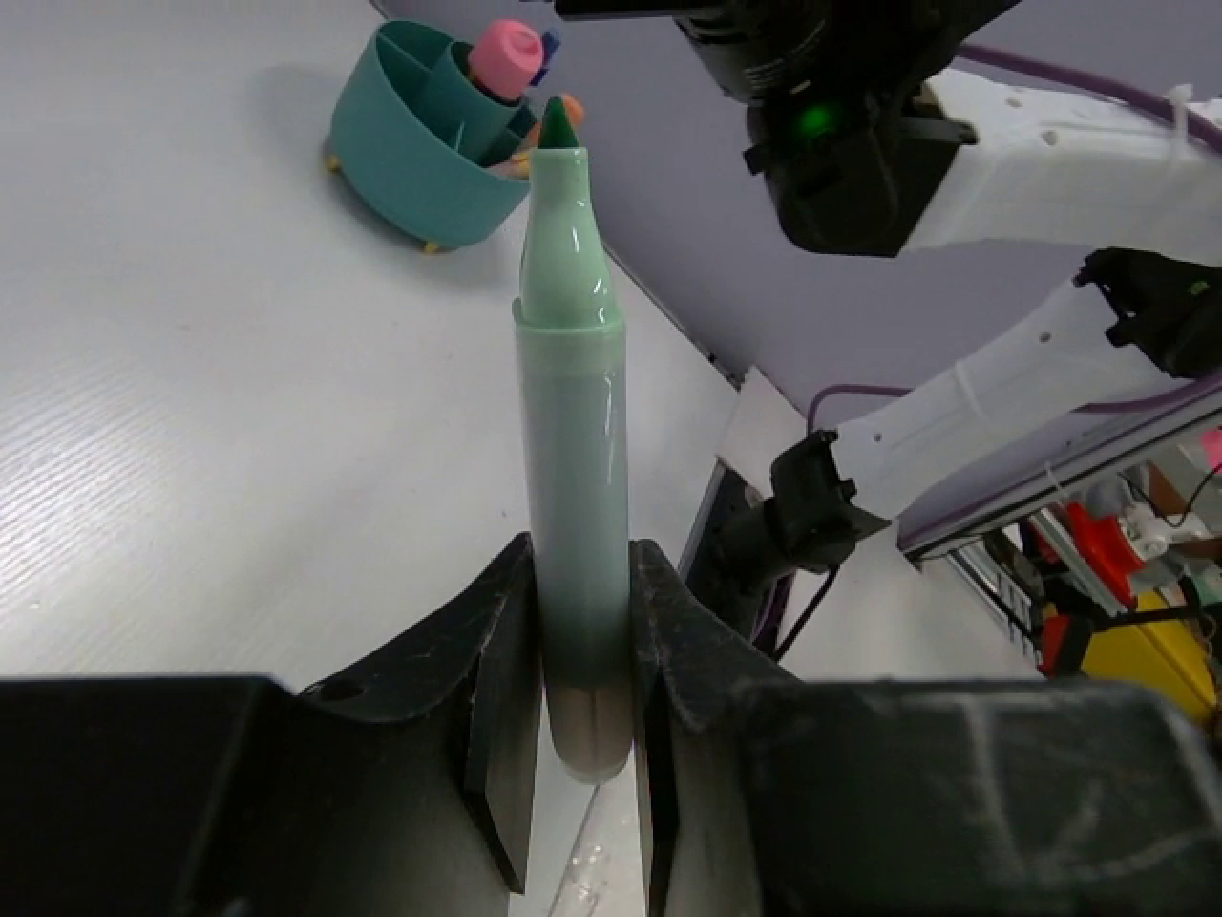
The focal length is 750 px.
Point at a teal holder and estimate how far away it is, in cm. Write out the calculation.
Pixel: (413, 142)
Edge pixels: (367, 201), (477, 86)
Size in pixels = sqrt((477 - 367)^2 + (201 - 86)^2) = 159 px
True size: about 11.2 cm
Distance = focal length * true size / size in pixels = 750 * 11.2 / 159 = 52.8 cm
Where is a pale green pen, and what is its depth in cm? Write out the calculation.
Pixel: (566, 314)
Edge pixels: (523, 444), (624, 436)
Size in pixels = sqrt((624 - 523)^2 + (444 - 436)^2) = 101 px
True size: about 1.4 cm
Distance = focal length * true size / size in pixels = 750 * 1.4 / 101 = 10.4 cm
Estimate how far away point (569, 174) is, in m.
0.09
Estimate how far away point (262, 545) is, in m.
0.38
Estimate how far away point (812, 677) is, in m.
0.65
